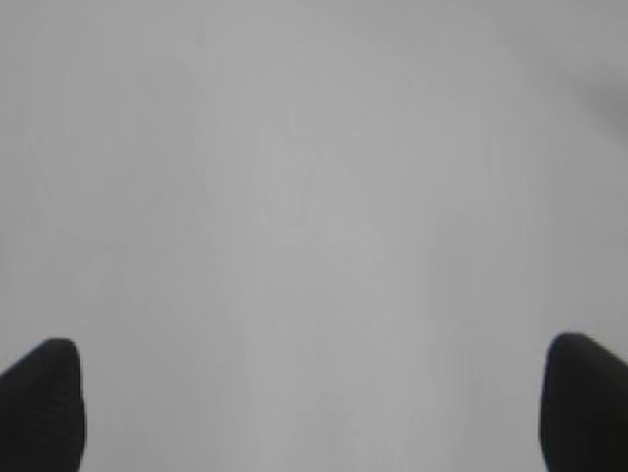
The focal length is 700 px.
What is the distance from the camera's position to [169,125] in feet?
1.661

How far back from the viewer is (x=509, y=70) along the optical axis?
0.551 m

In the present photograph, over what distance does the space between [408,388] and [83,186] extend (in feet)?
0.816

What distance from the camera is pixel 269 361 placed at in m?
0.395

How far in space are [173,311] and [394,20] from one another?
12.74 inches

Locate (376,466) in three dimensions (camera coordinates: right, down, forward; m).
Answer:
(0.031, 0.114, 0.362)

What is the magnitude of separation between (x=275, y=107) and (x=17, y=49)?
0.220 metres

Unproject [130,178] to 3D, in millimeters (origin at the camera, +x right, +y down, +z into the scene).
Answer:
(-125, -39, 474)

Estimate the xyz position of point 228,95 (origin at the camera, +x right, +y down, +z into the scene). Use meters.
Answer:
(-0.065, -0.107, 0.528)

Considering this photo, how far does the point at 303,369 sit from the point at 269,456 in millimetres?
50

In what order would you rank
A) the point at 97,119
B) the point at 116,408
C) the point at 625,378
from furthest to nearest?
1. the point at 97,119
2. the point at 116,408
3. the point at 625,378

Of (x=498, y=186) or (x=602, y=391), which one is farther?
(x=498, y=186)

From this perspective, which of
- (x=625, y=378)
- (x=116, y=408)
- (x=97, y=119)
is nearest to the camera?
(x=625, y=378)

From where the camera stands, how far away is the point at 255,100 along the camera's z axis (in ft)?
1.718

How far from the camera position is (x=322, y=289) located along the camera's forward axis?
424 millimetres

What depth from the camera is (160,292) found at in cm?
42.1

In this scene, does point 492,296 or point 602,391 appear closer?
point 602,391

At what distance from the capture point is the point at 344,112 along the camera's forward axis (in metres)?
0.518

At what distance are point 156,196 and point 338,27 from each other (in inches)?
8.89

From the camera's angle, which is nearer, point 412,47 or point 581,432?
point 581,432

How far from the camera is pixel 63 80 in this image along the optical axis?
0.533 meters

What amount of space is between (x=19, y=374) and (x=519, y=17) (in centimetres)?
57.8

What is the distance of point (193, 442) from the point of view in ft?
1.204
